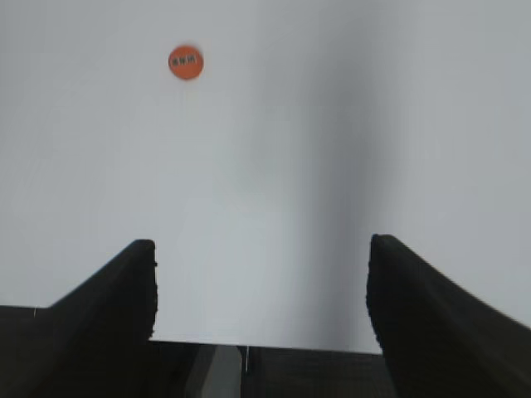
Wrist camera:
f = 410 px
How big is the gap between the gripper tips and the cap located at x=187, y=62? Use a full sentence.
The straight-line distance between the gripper tips and the cap located at x=187, y=62 is 30.8 centimeters.
